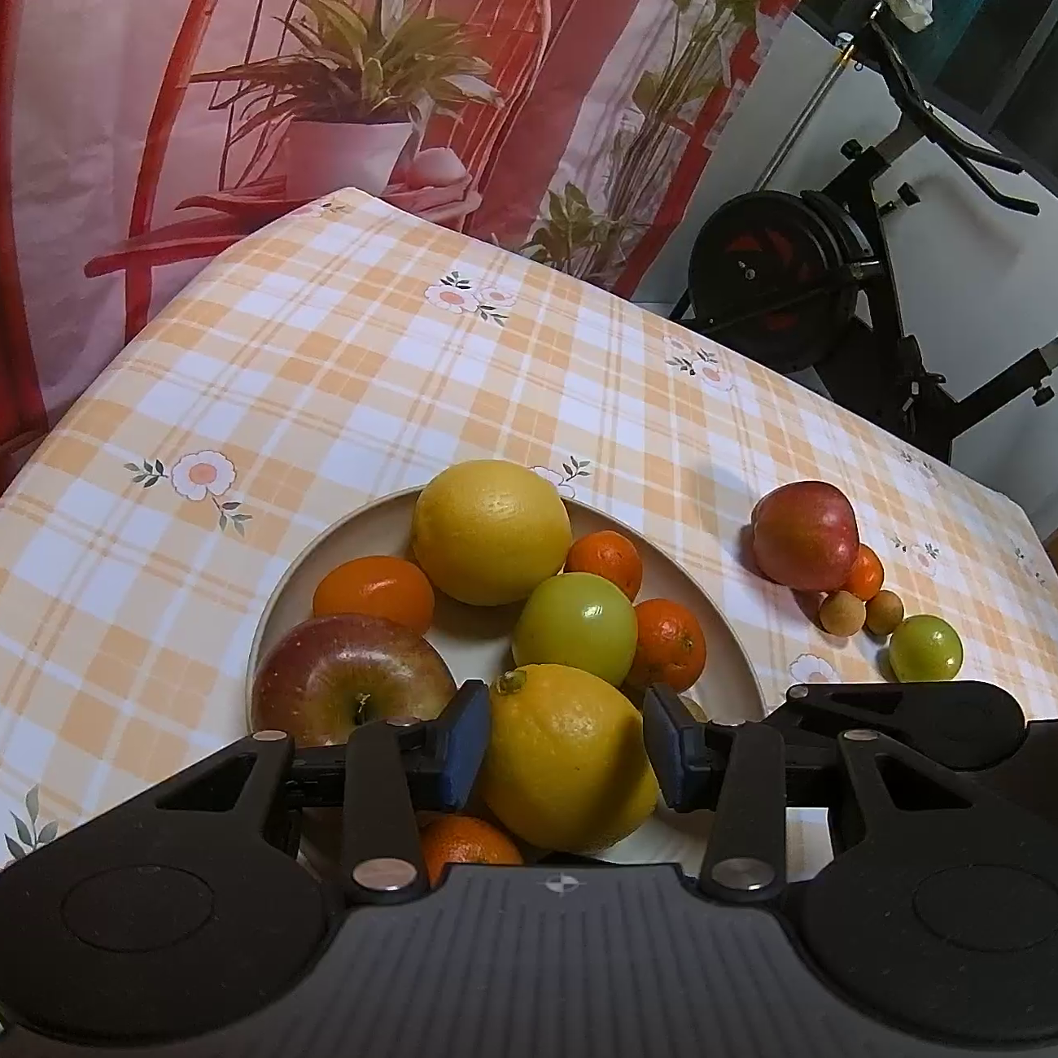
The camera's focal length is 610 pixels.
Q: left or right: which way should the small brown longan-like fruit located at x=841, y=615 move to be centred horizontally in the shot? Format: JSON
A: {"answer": "left"}
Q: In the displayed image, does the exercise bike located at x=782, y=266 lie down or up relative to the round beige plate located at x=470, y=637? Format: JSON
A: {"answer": "up"}
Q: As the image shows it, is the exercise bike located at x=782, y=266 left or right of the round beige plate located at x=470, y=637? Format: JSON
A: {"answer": "right"}
